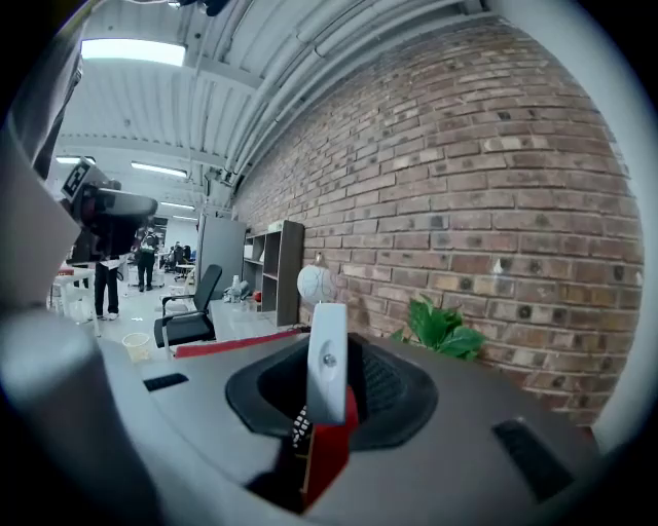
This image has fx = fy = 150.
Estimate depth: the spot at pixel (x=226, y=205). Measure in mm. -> It's roughly 3814 millimeters from the lens.
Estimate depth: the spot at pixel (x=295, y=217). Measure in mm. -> It's roughly 1010 millimeters from the lens.
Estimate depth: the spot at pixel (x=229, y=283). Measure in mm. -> It's roughly 1628 millimeters from the lens.
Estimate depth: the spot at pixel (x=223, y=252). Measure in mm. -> It's roughly 1578 millimeters from the lens.
